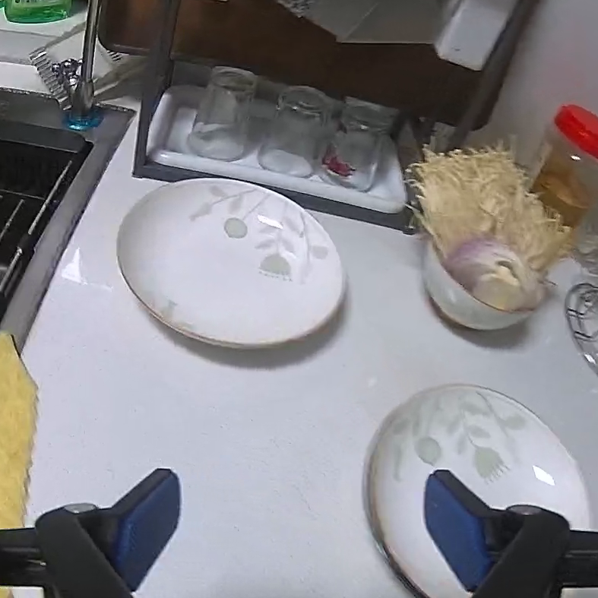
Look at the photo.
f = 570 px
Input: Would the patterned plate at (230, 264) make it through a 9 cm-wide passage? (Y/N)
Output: N
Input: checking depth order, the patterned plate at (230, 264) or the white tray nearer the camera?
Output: the patterned plate
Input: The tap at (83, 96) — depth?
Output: 53 cm
